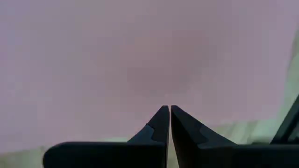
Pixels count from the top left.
Is the closest approach of the TCP's axis to the pink sheet at (139, 55) within 2cm? -> no
Along the gripper's pointing direction, would the pink sheet at (139, 55) lie beyond a 1cm advance? -> yes
